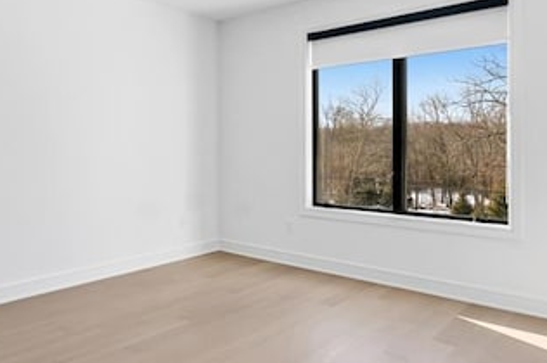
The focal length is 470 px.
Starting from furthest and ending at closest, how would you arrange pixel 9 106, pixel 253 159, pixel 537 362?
1. pixel 253 159
2. pixel 9 106
3. pixel 537 362

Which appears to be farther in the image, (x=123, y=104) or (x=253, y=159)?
(x=253, y=159)

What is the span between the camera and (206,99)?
5314mm

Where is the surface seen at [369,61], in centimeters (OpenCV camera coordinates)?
(86, -112, 445)

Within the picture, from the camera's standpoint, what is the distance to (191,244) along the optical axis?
17.0 ft

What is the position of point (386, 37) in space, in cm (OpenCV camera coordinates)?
(98, -128, 427)

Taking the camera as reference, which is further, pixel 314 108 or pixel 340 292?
pixel 314 108

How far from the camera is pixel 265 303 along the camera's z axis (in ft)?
12.0

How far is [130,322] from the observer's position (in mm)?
3175

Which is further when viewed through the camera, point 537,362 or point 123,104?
point 123,104

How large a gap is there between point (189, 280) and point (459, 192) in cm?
244

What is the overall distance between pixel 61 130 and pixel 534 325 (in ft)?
12.7

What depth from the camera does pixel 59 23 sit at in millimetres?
3804

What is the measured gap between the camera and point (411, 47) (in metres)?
4.14

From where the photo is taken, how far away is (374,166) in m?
4.55

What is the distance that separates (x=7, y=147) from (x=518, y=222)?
3.90 meters

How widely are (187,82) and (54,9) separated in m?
1.62

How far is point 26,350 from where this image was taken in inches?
105

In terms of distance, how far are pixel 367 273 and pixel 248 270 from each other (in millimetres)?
1130

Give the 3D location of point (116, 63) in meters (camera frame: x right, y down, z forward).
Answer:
(-1.51, -1.13, 4.31)

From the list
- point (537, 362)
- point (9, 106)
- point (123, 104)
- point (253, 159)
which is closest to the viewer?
point (537, 362)

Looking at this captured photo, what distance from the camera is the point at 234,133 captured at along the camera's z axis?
5.35 m

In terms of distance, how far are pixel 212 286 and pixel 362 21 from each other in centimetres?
275
